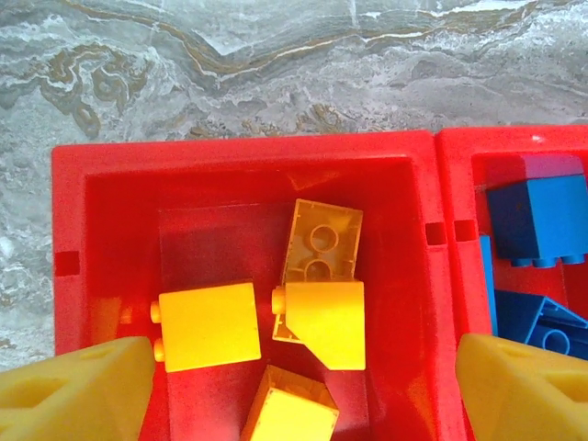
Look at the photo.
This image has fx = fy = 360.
The point at (236, 204) and the point at (464, 422): which of them is farther from the lens?
That's the point at (236, 204).
Report the depth value at the point at (391, 366).
Maybe 14.7 centimeters.
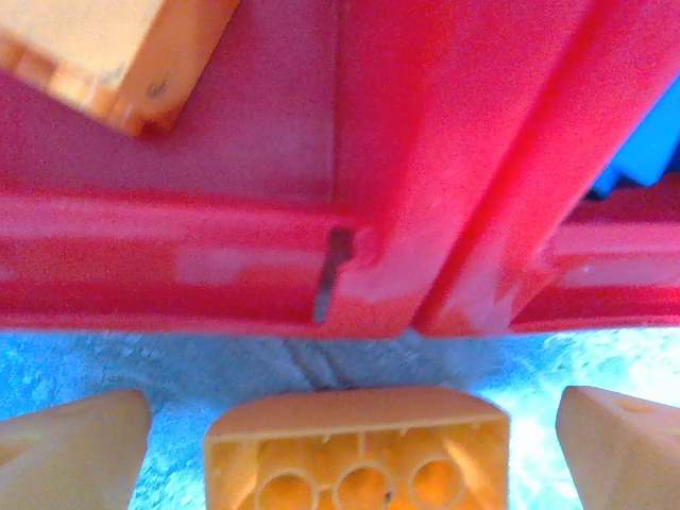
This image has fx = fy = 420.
The point at (590, 150) and the point at (585, 482): which of them is farther from the lens?
That's the point at (585, 482).
Report the depth value at the point at (140, 96).
Maybe 7.3 centimeters.
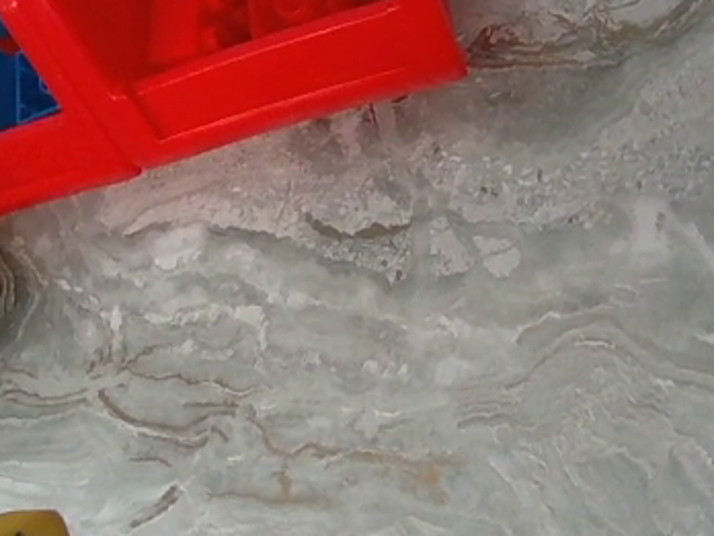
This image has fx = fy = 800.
The point at (399, 167) and the point at (81, 249): which of them is farther from the lens?
That's the point at (81, 249).
Report the depth value at the point at (540, 331).
Maybe 23.6 centimeters.
